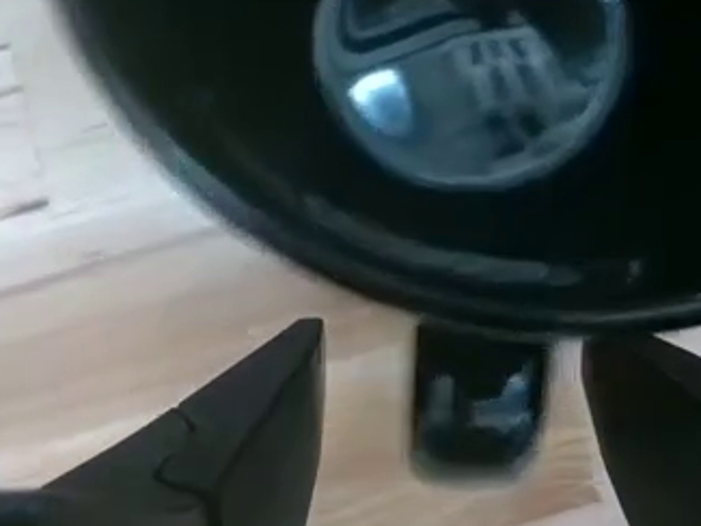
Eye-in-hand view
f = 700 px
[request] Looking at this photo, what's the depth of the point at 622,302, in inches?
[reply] 3.0 in
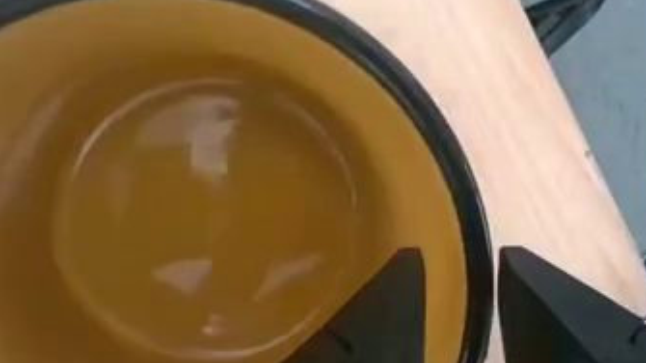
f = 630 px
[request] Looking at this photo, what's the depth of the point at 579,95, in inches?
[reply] 44.4 in
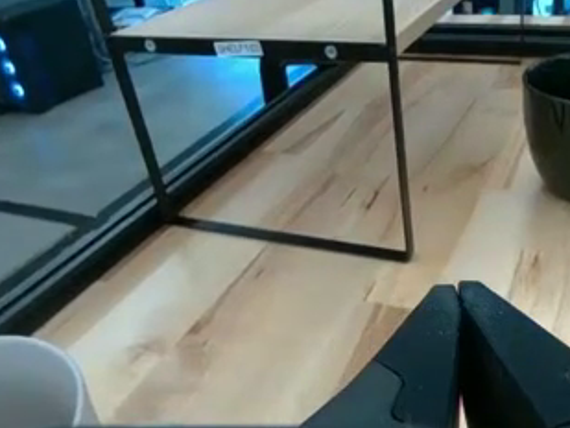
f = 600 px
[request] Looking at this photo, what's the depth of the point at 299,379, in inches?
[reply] 12.8 in
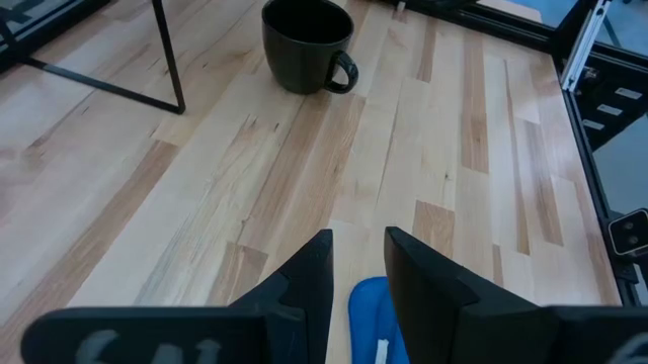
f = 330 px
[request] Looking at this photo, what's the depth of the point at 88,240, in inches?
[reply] 11.2 in
